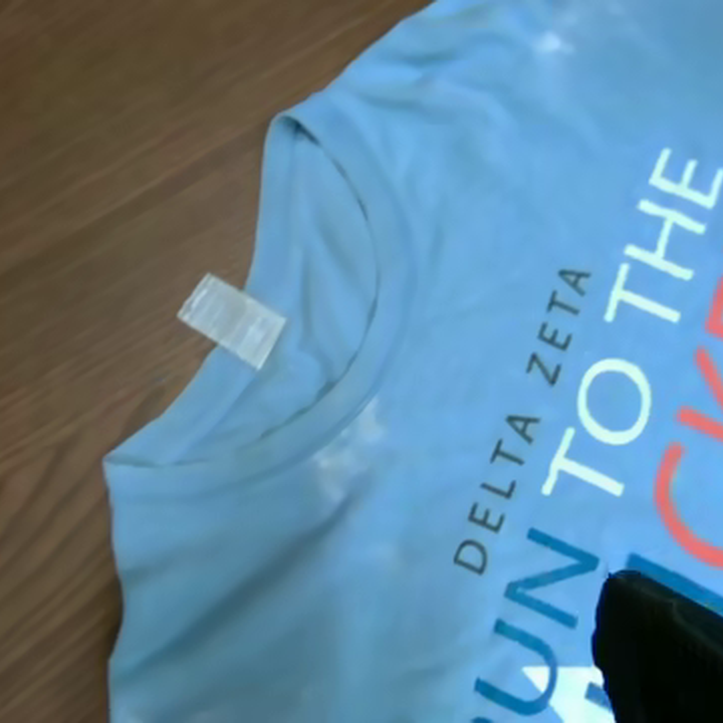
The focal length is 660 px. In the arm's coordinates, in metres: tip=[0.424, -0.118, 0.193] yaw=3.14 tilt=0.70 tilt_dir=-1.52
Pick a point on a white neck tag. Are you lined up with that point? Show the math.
White neck tag: pixel (229, 320)
Spot straight below the gripper: (307, 548)
Error right in the picture ~ -0.037 m
Error up in the picture ~ 0.105 m
Picture right, in the arm's axes = (cos(yaw), sin(yaw)) = (cos(3.14), sin(3.14)) = (-1.000, 0.002)
Picture up, in the arm's axes = (-sin(yaw), cos(yaw)) = (-0.002, -1.000)
Move = error right * picture right + error up * picture up = -0.037 * (-1.000, 0.002) + 0.105 * (-0.002, -1.000) = (0.037, -0.105) m
Target = tip + move = (0.424, -0.118) + (0.037, -0.105) = (0.461, -0.223) m
Length of the move = sqrt(0.037**2 + (-0.105)**2) = 0.111 m
Lined up (within 0.02 m)? 0.111 >= 0.02, so no
